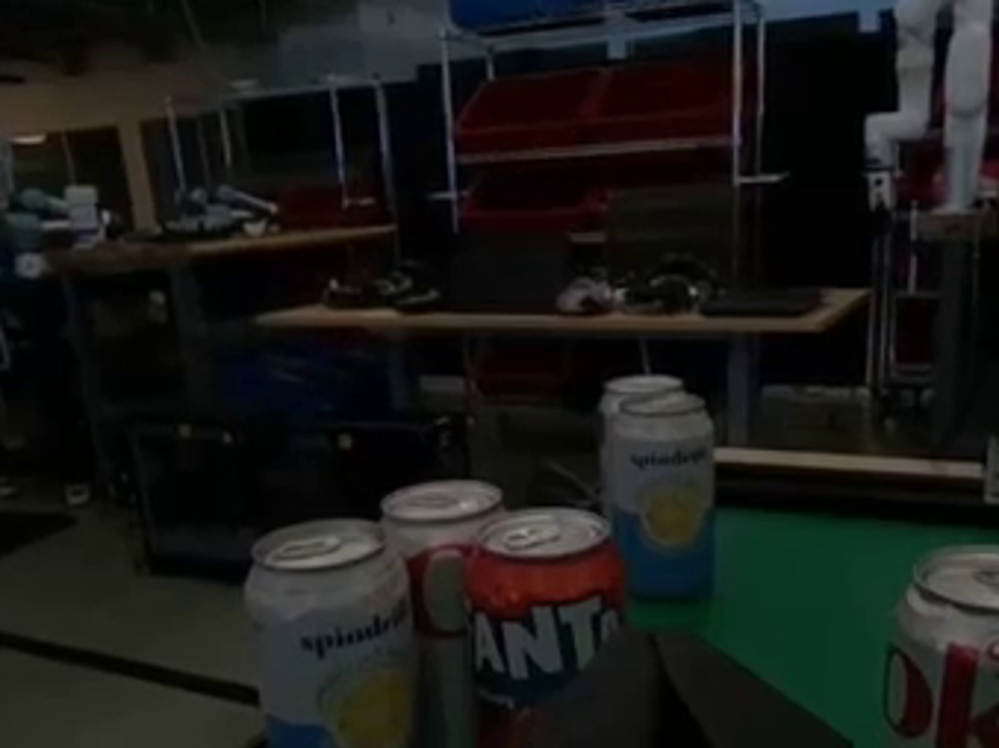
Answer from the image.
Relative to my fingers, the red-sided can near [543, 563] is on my left.
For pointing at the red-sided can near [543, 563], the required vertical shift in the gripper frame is down.
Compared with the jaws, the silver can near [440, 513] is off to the left.
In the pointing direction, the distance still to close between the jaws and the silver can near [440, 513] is 293 millimetres.
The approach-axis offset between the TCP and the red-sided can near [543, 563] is 239 millimetres.
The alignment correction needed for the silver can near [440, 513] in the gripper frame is 61 millimetres to the left and 88 millimetres down.
